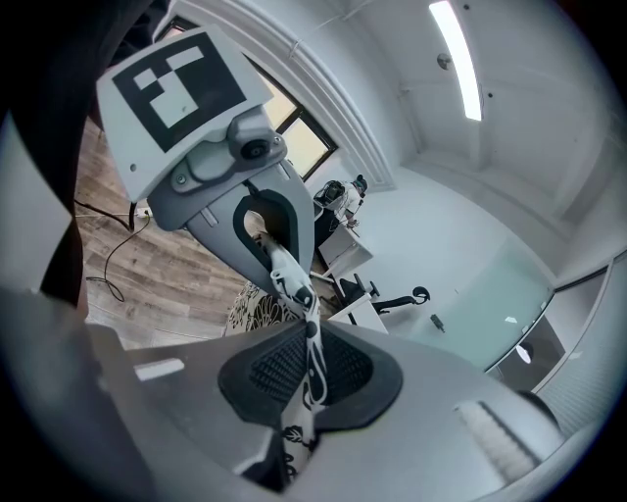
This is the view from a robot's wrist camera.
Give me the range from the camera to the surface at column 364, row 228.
2.54 meters
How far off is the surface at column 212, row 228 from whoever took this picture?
0.10 meters
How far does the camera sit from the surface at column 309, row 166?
2.48 meters
